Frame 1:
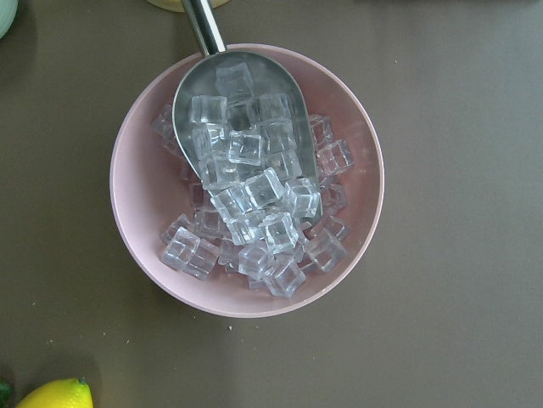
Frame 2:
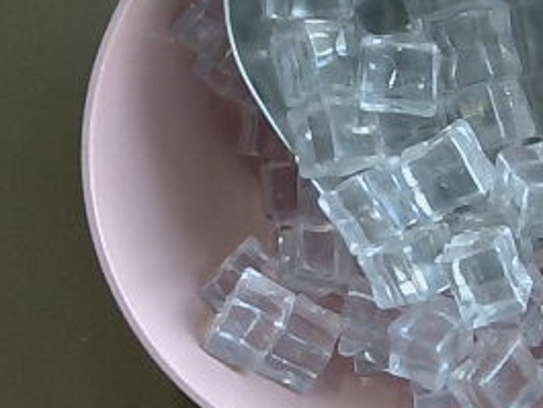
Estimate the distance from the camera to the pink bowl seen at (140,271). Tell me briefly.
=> It's 30.8 cm away.
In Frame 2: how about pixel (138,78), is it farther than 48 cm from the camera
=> No.
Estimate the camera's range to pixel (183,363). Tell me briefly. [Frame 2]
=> 29.8 cm or so.
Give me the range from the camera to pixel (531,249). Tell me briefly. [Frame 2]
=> It's 28.8 cm away.
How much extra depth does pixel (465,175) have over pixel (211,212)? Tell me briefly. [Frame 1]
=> Something like 5.9 cm.
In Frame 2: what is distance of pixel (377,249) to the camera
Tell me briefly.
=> That's 29.4 cm.
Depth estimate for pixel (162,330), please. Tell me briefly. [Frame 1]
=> It's about 37.4 cm away.
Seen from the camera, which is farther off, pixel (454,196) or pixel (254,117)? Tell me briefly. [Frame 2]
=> Looks like pixel (254,117).
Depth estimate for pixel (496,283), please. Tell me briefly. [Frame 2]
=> It's about 28.2 cm away.
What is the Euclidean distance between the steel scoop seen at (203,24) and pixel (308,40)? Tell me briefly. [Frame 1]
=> Roughly 15.3 cm in a straight line.
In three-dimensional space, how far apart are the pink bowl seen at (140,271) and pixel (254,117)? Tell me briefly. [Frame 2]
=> Estimated: 8.1 cm.
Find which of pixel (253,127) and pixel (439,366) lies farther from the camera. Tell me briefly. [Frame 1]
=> Pixel (439,366), I'd say.
